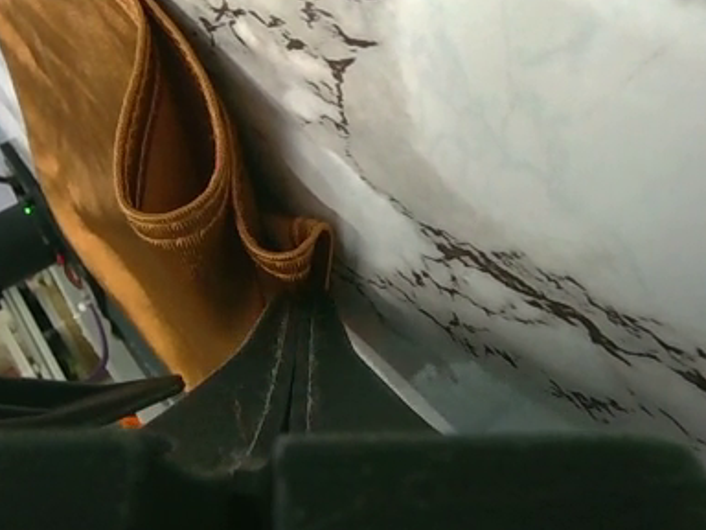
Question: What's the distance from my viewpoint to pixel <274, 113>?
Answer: About 5.0 in

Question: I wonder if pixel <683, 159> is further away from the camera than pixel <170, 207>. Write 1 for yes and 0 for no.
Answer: 0

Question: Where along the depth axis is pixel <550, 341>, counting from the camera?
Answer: About 3.7 in

